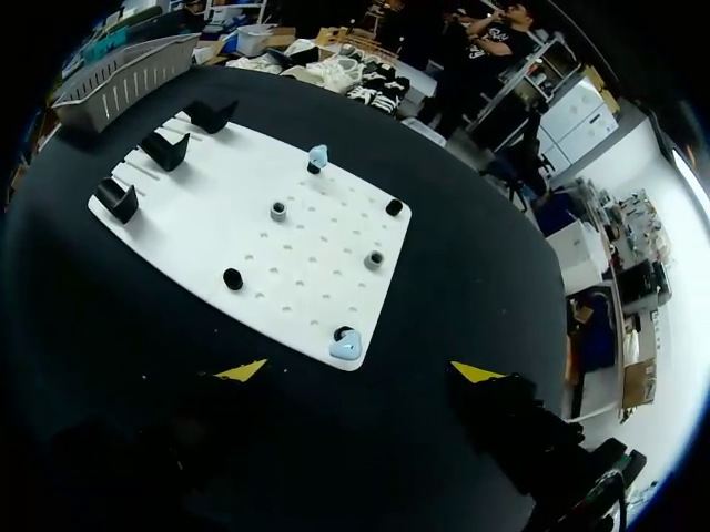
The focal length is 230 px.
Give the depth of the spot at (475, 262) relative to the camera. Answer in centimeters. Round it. Around 24 centimeters
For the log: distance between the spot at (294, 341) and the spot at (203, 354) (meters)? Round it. Around 0.06 meters
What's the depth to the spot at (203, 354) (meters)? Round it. Around 0.12 meters
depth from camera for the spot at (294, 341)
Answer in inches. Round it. Around 6 inches
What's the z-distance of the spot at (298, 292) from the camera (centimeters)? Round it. Around 15 centimeters
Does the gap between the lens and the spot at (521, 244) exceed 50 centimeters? No
